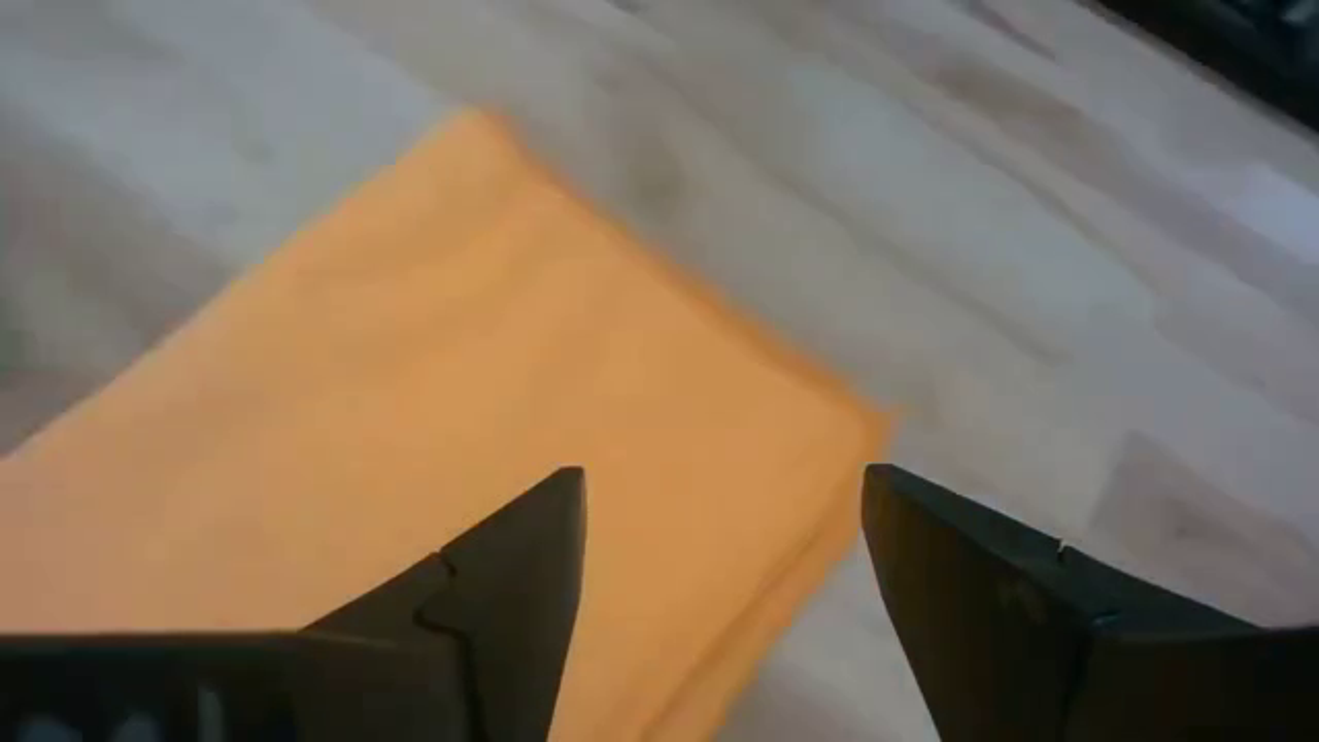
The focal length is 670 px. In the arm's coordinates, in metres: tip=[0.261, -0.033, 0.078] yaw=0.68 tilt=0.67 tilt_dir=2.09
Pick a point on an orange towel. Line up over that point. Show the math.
Orange towel: pixel (413, 454)
Going straight down, the gripper lands at: (657, 530)
Error right in the picture ≈ -0.073 m
Error up in the picture ≈ 0.021 m
Picture right, in the arm's axes = (cos(yaw), sin(yaw)) = (cos(0.68), sin(0.68)) = (0.778, 0.629)
Picture up, in the arm's axes = (-sin(yaw), cos(yaw)) = (-0.629, 0.778)
Move = error right × picture right + error up × picture up = -0.073 × (0.778, 0.629) + 0.021 × (-0.629, 0.778) = (-0.070, -0.030) m
New position = tip + move = (0.261, -0.033) + (-0.070, -0.030) = (0.191, -0.063) m
Length of the move = √((-0.070)² + (-0.030)²) = 0.076 m
Lined up to begin with (within 0.02 m)? 0.076 ≥ 0.02, so no
